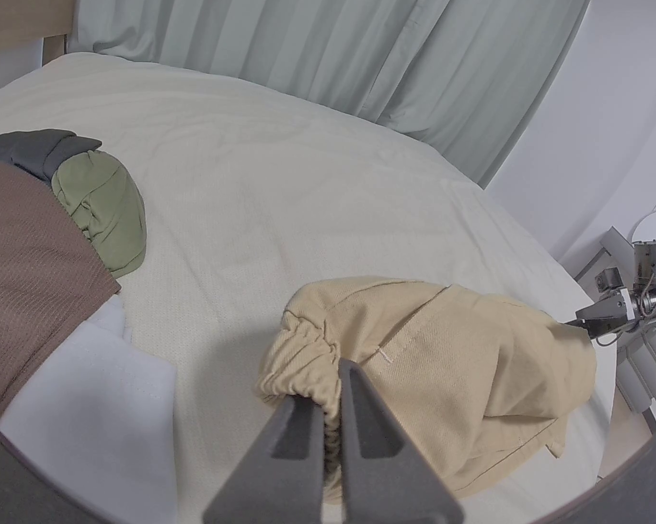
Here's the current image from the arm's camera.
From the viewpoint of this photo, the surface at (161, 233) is 21 centimetres away.
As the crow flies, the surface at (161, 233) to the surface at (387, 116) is 136 centimetres.
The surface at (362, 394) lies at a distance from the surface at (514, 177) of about 223 centimetres.
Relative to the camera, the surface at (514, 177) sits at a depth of 160 centimetres.
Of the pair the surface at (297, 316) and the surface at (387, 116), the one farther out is the surface at (387, 116).
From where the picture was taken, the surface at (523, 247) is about 66 centimetres away.
